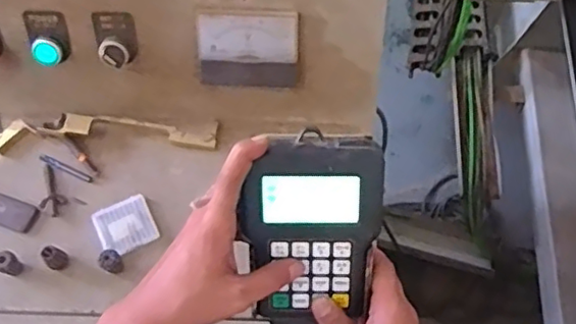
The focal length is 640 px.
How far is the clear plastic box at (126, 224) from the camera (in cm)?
64.5
